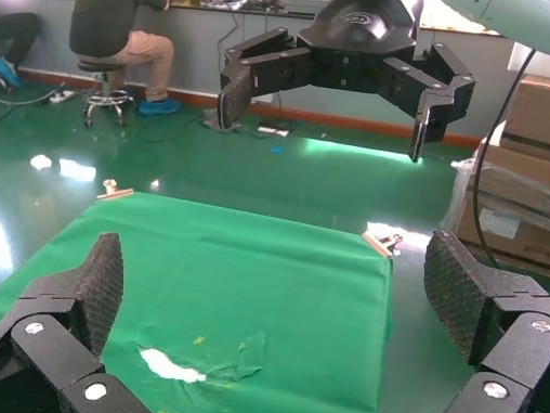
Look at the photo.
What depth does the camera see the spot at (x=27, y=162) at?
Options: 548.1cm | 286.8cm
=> 286.8cm
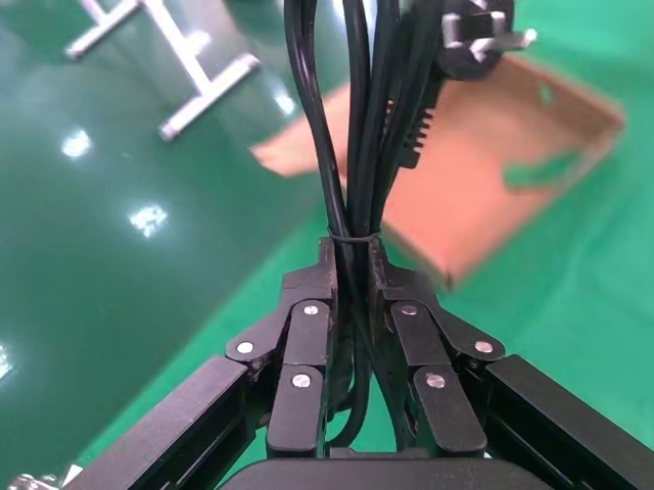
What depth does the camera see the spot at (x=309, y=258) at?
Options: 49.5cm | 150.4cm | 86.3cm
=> 49.5cm
